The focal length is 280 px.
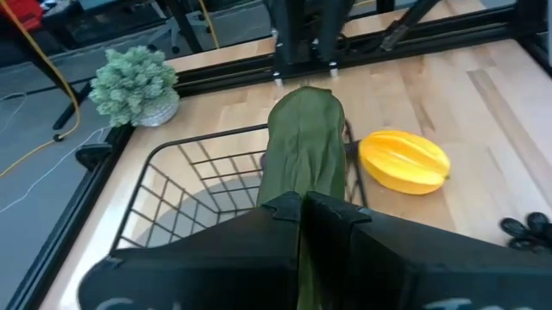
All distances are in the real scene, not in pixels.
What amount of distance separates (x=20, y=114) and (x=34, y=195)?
1.418 metres

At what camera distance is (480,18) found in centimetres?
52.0

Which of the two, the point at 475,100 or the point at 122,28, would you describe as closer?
the point at 475,100

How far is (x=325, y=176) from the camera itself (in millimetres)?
114

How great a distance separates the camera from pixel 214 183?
444 mm

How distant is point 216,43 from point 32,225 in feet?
6.217

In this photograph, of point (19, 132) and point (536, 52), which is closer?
point (536, 52)

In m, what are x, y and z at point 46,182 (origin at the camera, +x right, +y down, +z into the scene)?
(-1.574, 0.170, 1.871)

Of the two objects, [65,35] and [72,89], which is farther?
[65,35]

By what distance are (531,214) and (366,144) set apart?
0.172 m

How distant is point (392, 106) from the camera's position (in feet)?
1.502

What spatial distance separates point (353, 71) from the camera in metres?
0.545

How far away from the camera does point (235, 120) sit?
21.07 inches

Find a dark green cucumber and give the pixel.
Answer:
(304,155)

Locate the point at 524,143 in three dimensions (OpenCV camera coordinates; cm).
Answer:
(32.0, -1.8, 35.9)

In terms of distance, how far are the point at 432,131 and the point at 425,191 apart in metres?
0.127

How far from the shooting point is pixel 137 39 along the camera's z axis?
304.1 cm

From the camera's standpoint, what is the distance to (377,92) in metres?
0.488
